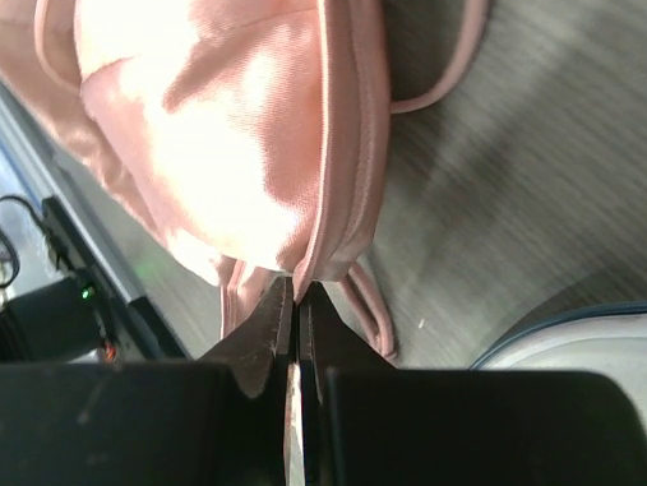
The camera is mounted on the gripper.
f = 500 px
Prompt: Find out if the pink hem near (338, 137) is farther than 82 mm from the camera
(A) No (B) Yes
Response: B

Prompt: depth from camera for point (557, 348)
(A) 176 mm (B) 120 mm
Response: B

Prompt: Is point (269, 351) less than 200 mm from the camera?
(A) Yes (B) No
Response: A

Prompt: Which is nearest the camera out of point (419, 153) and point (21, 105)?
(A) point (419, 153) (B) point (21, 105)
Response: A

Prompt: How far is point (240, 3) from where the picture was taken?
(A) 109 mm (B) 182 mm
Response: A

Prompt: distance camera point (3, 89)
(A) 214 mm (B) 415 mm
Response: B

